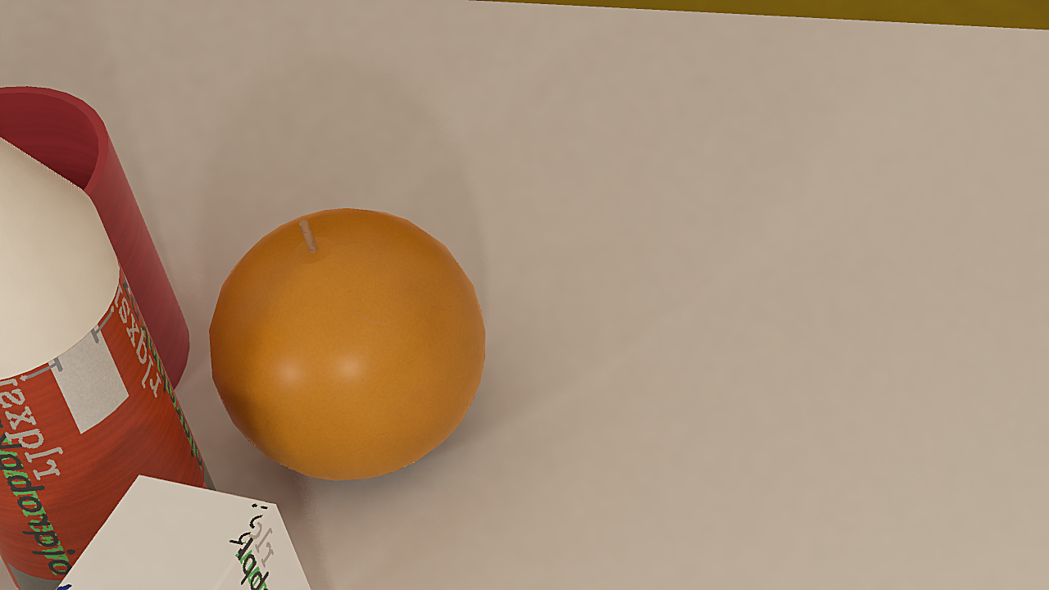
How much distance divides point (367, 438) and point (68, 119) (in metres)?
0.155

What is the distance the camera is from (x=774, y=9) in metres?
2.538

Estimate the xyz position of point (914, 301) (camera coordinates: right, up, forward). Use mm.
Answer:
(113, -2, 848)

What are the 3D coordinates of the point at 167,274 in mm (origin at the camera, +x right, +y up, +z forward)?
(-114, 7, 936)

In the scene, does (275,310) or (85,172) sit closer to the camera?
(275,310)

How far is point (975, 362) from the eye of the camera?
32.44 inches

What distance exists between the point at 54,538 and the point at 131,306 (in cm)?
6.8

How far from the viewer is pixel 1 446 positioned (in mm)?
765

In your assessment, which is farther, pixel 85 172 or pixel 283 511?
pixel 85 172

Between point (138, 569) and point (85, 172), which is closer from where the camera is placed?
point (138, 569)

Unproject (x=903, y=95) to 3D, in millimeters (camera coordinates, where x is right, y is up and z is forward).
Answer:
(119, 63, 919)

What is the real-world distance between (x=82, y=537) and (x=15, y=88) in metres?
0.168

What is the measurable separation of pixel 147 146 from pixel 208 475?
0.197 metres

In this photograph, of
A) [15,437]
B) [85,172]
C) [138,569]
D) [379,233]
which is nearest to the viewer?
[138,569]

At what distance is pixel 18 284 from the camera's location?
738 millimetres

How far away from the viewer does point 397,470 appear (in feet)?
2.771

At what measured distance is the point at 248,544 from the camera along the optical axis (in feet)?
2.334

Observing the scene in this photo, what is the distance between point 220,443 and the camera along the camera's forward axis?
87.1cm

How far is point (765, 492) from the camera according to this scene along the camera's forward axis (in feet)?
2.641

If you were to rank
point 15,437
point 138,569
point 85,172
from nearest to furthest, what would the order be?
1. point 138,569
2. point 15,437
3. point 85,172

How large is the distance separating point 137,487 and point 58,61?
13.36 inches

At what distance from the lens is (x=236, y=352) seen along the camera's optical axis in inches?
31.84
